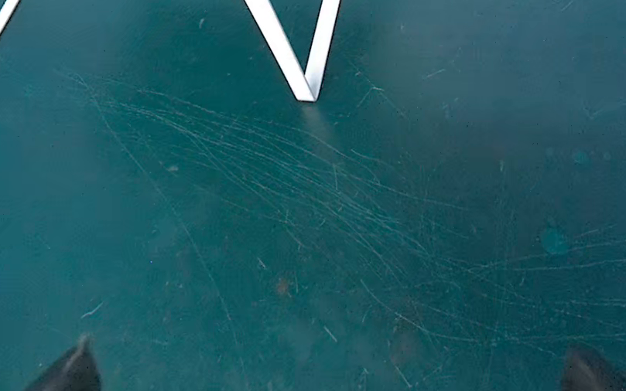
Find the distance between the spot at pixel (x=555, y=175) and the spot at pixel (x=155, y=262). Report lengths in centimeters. approx. 23.0 centimetres
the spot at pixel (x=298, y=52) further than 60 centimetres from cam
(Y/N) N
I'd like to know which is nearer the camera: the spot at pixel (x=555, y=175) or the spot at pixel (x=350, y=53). the spot at pixel (x=555, y=175)
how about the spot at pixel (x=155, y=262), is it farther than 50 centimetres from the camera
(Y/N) N
